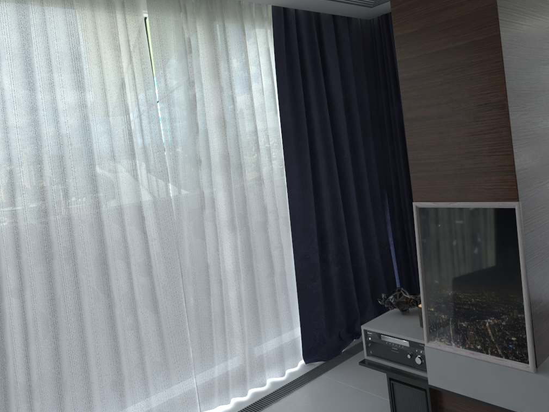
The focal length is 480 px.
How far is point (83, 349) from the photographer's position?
2.48 m

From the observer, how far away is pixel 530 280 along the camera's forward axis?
80.3 inches

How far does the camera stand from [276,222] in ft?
11.0

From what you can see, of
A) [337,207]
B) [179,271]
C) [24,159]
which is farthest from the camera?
[337,207]

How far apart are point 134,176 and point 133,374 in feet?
3.53

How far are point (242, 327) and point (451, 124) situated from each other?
1.81 metres

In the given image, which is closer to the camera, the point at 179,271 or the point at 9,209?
the point at 9,209

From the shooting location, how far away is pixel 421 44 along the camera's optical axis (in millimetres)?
2170

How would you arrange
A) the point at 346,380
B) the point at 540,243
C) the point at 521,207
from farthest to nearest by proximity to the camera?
the point at 346,380 → the point at 540,243 → the point at 521,207

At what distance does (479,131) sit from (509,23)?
47 centimetres

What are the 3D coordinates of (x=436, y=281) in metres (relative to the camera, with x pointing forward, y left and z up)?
(2.32, -0.77, -0.35)

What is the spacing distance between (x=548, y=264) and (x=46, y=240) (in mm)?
2331

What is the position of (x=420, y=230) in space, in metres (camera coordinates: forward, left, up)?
(2.34, -0.71, -0.12)

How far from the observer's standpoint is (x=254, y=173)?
3205mm

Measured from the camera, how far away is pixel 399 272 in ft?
13.9

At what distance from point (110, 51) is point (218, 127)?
31.1 inches

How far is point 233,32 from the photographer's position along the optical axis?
310cm

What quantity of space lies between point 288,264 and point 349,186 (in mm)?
819

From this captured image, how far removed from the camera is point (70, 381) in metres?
2.48

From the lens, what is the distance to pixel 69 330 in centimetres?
247

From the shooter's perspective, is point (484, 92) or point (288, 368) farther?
point (288, 368)

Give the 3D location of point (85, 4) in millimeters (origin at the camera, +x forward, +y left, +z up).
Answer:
(2476, 1009, 1074)

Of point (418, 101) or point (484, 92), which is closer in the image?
point (484, 92)
